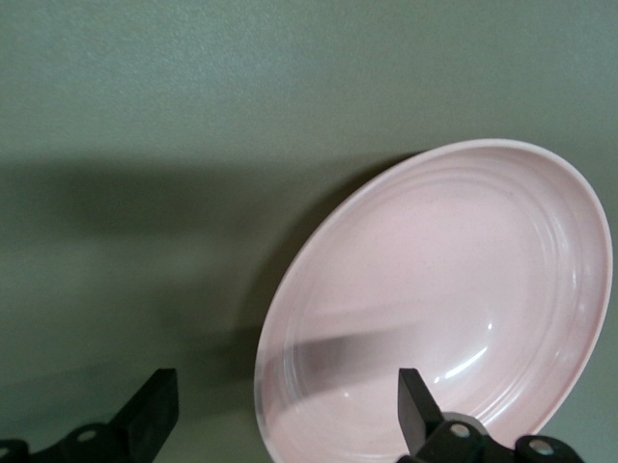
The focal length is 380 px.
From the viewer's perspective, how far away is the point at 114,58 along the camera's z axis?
0.123 m

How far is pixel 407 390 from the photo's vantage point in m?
0.132

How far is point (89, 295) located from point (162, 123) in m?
0.071

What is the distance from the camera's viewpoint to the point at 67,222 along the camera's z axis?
5.18 inches

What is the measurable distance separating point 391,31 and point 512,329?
0.175 m

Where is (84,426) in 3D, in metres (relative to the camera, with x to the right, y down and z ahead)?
(-0.064, 0.054, 0.105)

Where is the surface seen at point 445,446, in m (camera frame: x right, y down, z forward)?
(0.035, 0.055, 0.097)

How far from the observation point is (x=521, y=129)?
0.186m

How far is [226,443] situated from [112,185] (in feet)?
0.433

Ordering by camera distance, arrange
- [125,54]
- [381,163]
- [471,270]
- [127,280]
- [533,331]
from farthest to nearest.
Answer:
1. [533,331]
2. [471,270]
3. [381,163]
4. [127,280]
5. [125,54]

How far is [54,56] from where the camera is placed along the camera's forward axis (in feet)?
0.385

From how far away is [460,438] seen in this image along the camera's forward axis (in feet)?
0.329

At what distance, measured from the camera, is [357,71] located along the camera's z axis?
0.150 meters

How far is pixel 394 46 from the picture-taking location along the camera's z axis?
5.98 inches

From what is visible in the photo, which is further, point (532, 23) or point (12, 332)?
point (532, 23)

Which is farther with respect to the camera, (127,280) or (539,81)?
(539,81)

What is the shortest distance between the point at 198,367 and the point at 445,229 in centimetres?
13.2
